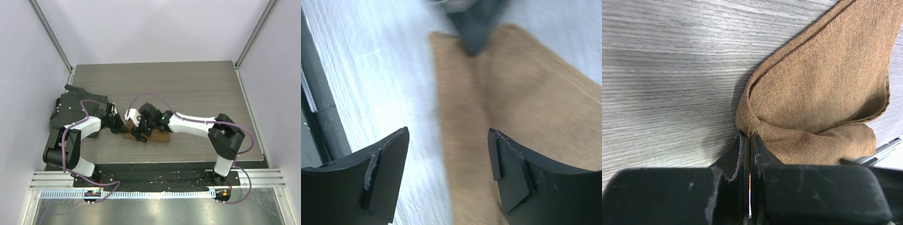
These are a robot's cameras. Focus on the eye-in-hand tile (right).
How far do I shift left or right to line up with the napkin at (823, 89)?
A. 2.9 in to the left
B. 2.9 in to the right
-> B
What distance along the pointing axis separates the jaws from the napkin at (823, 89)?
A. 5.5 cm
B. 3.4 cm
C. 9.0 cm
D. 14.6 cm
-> A
